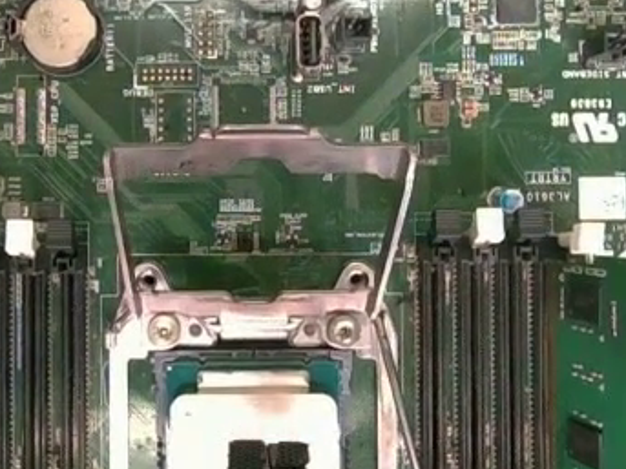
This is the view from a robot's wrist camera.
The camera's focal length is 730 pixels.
depth from camera for point column 617, row 322
In cm, please. No need to be exact. Write numbers in words. seventeen centimetres
depth from camera for point column 119, row 146
In cm, please. No need to be exact. Write numbers in words. nineteen centimetres
depth from camera for point column 205, row 177
In cm, please. No need to be exact. Write numbers in words. nineteen centimetres
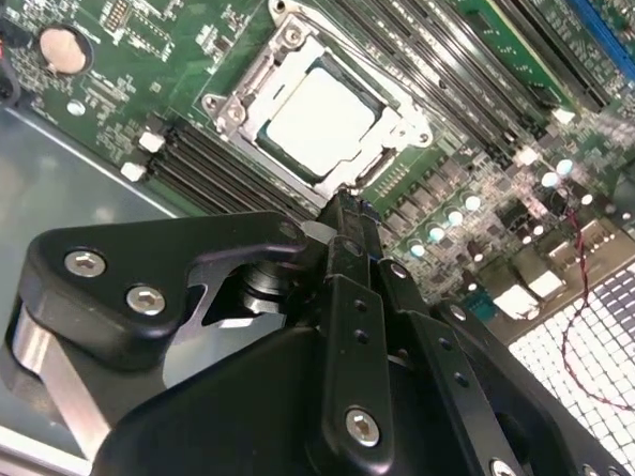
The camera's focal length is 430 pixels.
depth from camera for the silvery cpu cover at pixel column 258, row 94
In cm, please. No need to be exact. Write numbers in words. twenty centimetres
depth from camera for point column 607, row 216
In cm, please. No need to be exact. Write numbers in words. twenty-three centimetres
depth from camera for point column 540, row 155
In cm, please. No need to be exact. Write numbers in words. twenty-two centimetres
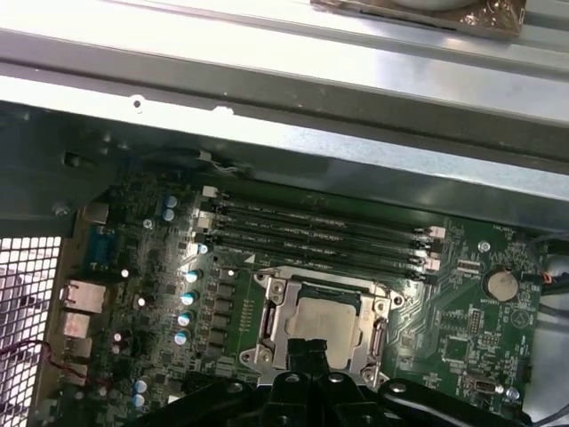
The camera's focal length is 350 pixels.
depth from camera for the silvery cpu cover at pixel column 282, row 331
In cm, please. No need to be exact. Write numbers in words. twenty-three centimetres
depth from camera for point column 393, row 258
In cm, please. No need to be exact. Write numbers in words. twenty-four centimetres
depth from camera for point column 464, row 142
In cm, please. No need to be exact. Write numbers in words. nine centimetres
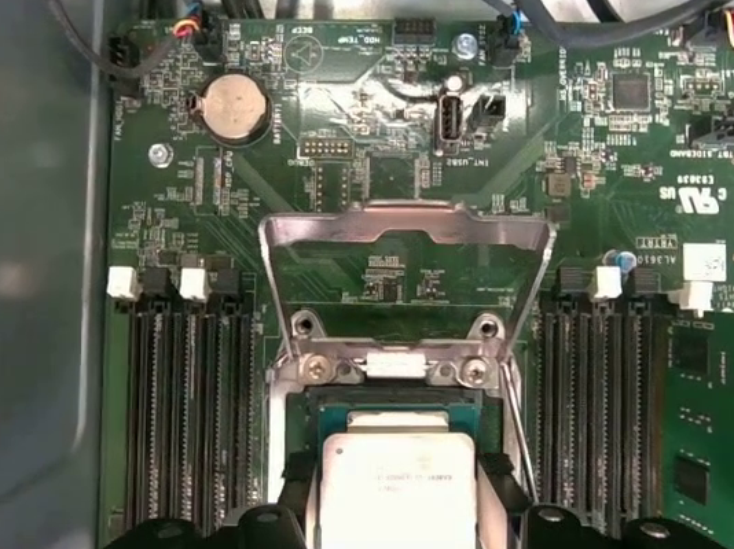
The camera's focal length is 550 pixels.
depth from camera for the cpu cover at pixel column 403, row 216
In cm, please. No need to be exact. Write numbers in words. seventeen centimetres
depth from camera for the green motherboard at pixel column 381, row 103
In cm, please. No need to be exact. Write numbers in words. seventeen centimetres
depth from camera for point column 727, row 339
In cm, please. No need to be exact. Write numbers in words. fourteen centimetres
